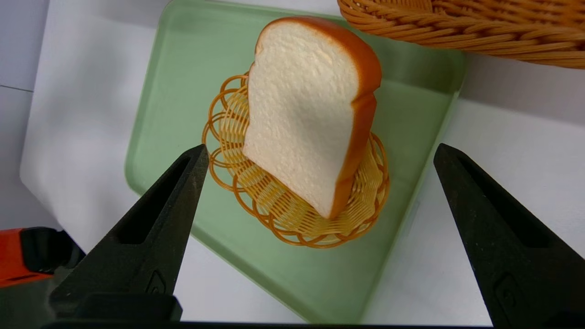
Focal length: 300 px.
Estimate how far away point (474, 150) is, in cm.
21.8
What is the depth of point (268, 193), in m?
0.27
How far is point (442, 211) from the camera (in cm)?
22.7
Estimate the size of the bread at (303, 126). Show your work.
Actual size ≈ 13.1 cm
Edge pixels: (288, 188), (329, 21)
Size in the image = √((329 − 288)² + (188 − 21)²) = 172 px
